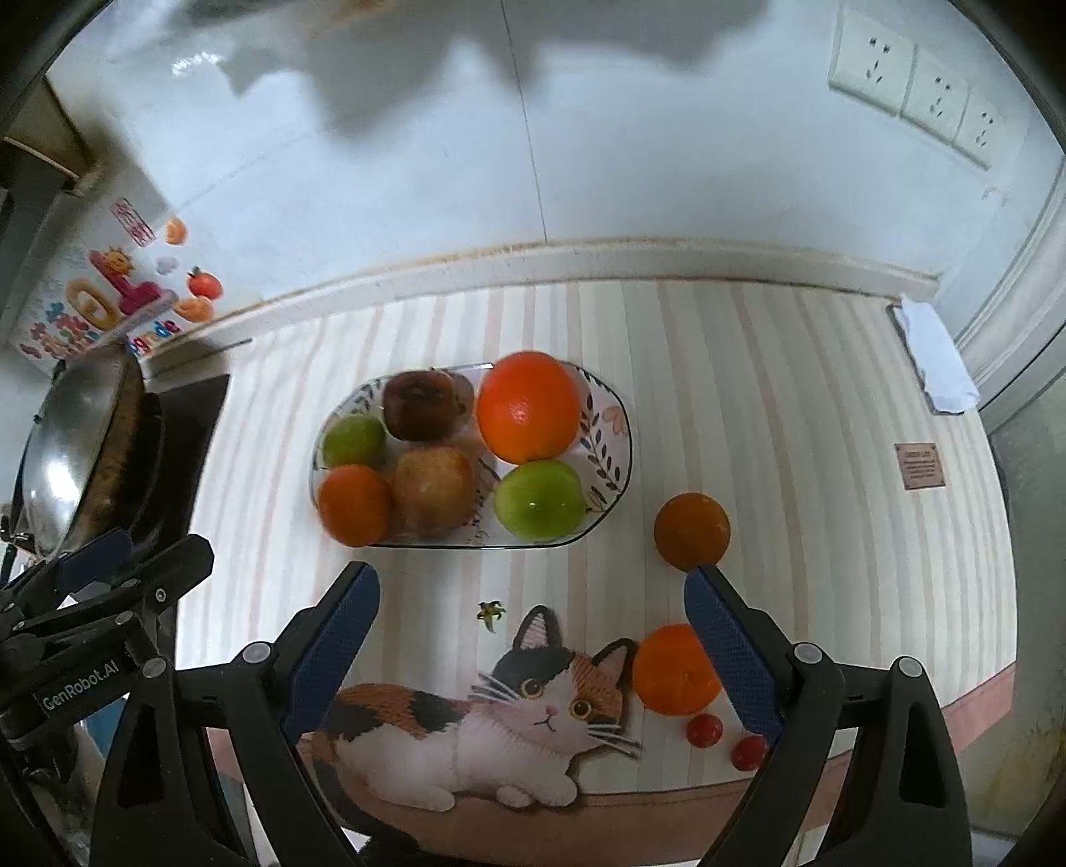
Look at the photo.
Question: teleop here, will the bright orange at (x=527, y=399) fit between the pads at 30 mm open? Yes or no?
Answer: no

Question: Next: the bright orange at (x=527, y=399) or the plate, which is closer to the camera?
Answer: the bright orange

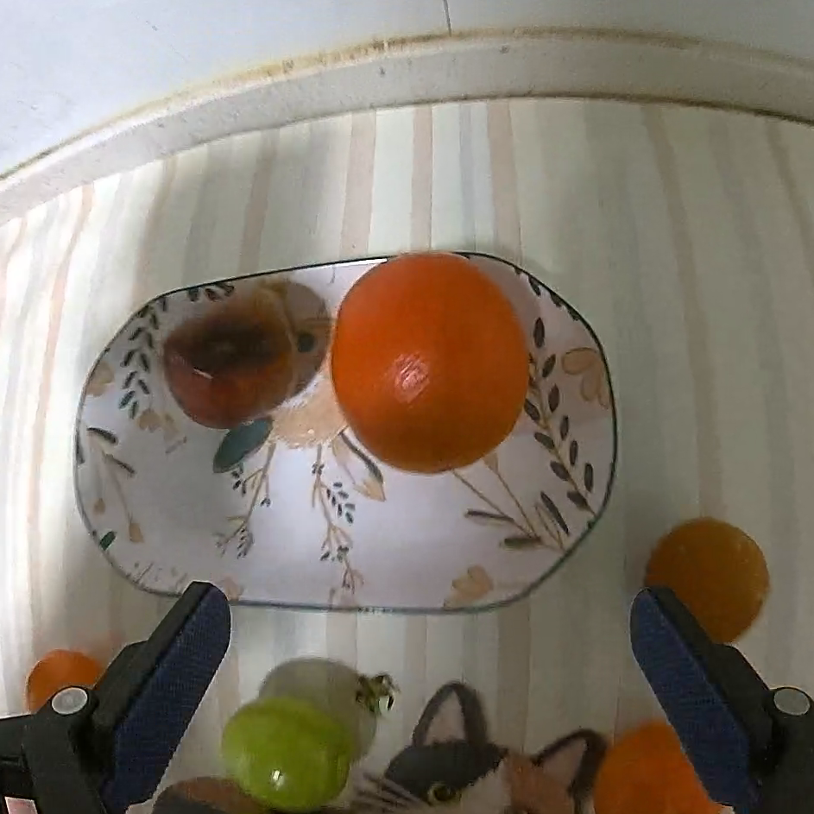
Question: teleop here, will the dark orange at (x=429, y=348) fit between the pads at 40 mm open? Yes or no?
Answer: no

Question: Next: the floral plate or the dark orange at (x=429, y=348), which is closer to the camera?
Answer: the dark orange

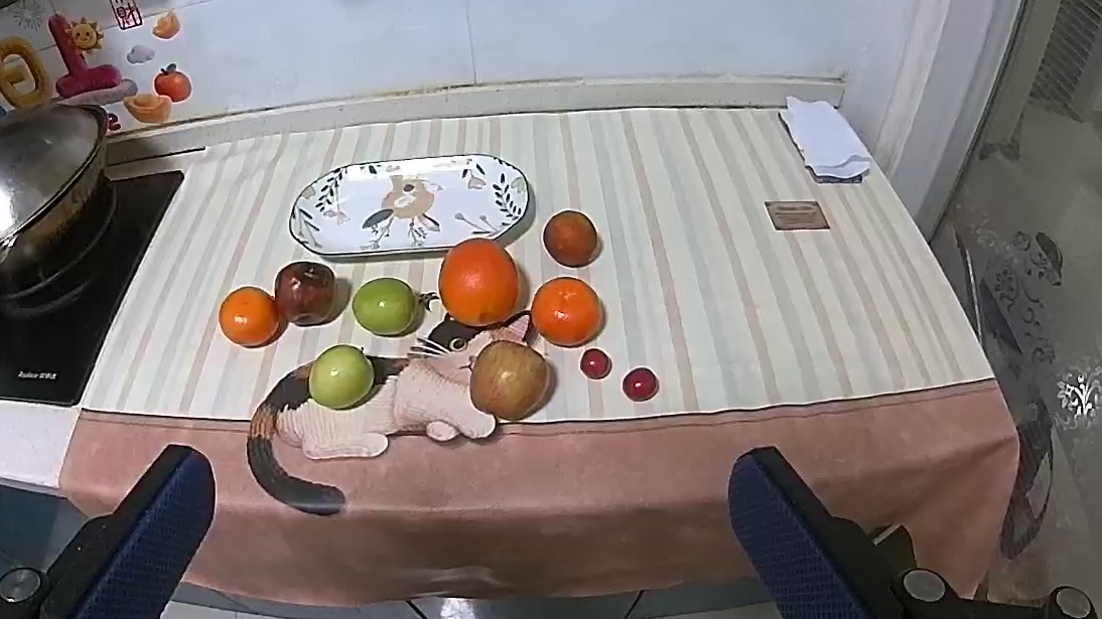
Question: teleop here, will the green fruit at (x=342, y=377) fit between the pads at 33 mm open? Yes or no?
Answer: no

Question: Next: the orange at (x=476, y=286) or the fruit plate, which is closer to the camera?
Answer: the orange

